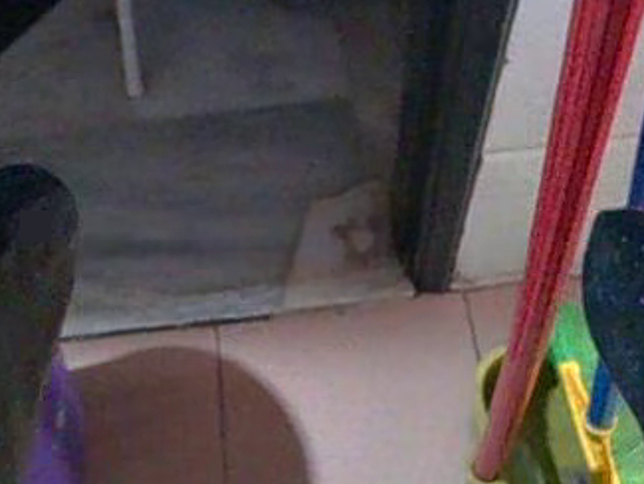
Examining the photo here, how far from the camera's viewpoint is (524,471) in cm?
83.8

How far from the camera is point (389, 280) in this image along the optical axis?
950mm

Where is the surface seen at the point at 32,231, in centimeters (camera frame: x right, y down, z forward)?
(-3.0, -0.1, 8.3)

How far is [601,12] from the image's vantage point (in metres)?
0.269

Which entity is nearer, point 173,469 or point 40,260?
point 40,260

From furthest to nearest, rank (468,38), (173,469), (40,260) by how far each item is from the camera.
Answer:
(173,469)
(468,38)
(40,260)

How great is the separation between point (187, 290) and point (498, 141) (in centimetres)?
40.8

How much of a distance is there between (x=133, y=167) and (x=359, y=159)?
0.949ft

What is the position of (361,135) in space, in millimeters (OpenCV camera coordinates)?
(52, -139, 1050)

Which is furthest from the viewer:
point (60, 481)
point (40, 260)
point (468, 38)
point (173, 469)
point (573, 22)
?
point (173, 469)

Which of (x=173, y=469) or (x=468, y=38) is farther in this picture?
(x=173, y=469)

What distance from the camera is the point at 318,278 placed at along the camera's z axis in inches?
37.46

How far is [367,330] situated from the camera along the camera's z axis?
36.62 inches

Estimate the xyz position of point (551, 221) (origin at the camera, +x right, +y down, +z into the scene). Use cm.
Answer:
(11.2, -1.1, 40.0)

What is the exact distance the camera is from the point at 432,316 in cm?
93.9

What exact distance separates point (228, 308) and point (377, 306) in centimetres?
17.1

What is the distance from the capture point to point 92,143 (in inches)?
41.02

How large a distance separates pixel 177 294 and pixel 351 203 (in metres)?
0.239

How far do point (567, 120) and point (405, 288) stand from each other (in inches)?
24.62

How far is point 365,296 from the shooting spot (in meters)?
0.940

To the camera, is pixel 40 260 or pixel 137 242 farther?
pixel 137 242

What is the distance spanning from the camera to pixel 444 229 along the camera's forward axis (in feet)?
2.742

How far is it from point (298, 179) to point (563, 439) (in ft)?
1.396
